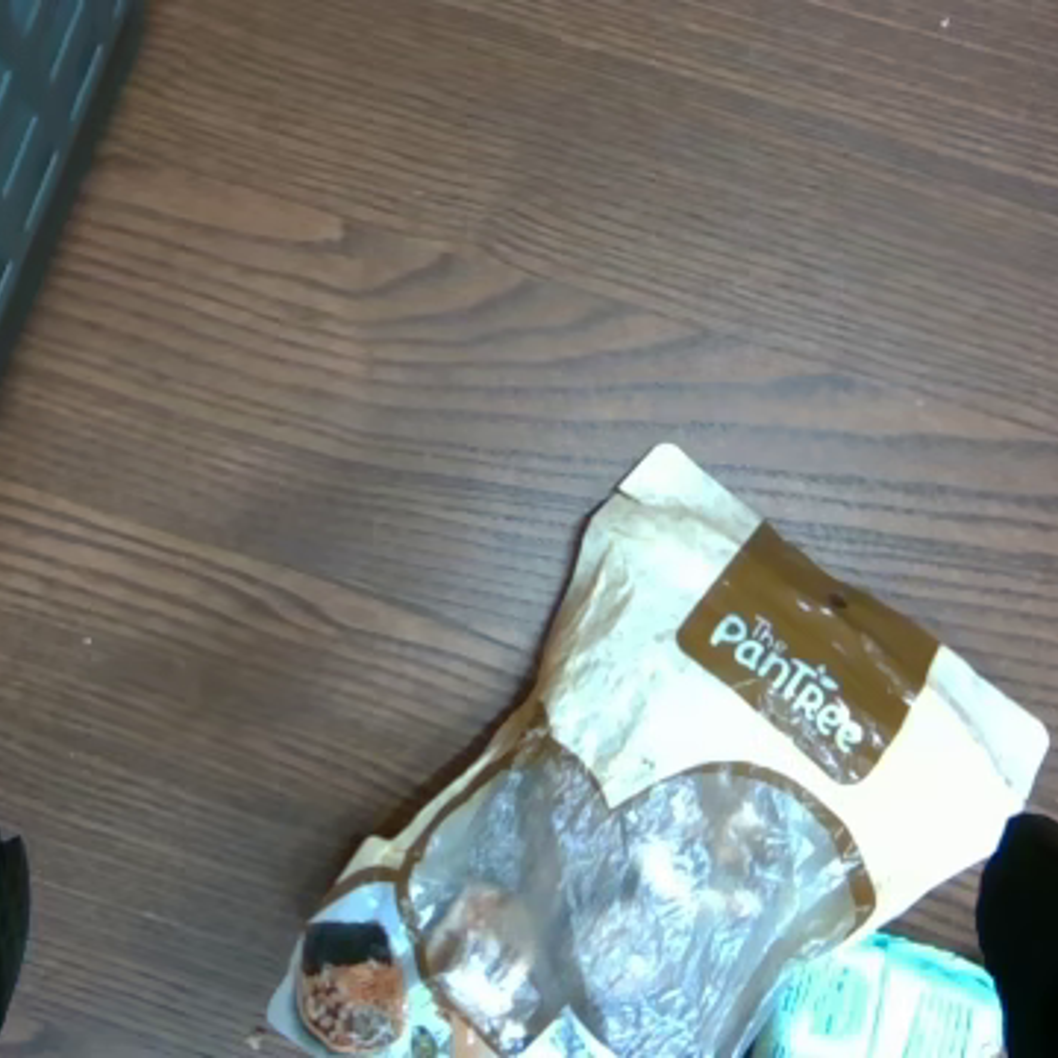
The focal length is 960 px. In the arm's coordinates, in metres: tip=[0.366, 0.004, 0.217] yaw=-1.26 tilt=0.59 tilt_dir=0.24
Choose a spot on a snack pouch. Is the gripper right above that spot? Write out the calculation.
Snack pouch: pixel (756, 765)
Where the gripper would land: (435, 720)
Offset right in the picture ≈ 0.096 m
Offset up in the picture ≈ -0.012 m
Picture right, in the arm's axes = (cos(yaw), sin(yaw)) = (cos(-1.26), sin(-1.26)) = (0.306, -0.952)
Picture up, in the arm's axes = (-sin(yaw), cos(yaw)) = (0.952, 0.306)
Move = offset right × picture right + offset up × picture up = 0.096 × (0.306, -0.952) + (-0.012) × (0.952, 0.306) = (0.018, -0.095) m
Goal = tip + move = (0.366, 0.004) + (0.018, -0.095) = (0.384, -0.091) m
Distance to move = √(0.018² + (-0.095)²) = 0.097 m
Lined up (within 0.02 m)? 0.097 ≥ 0.02, so no
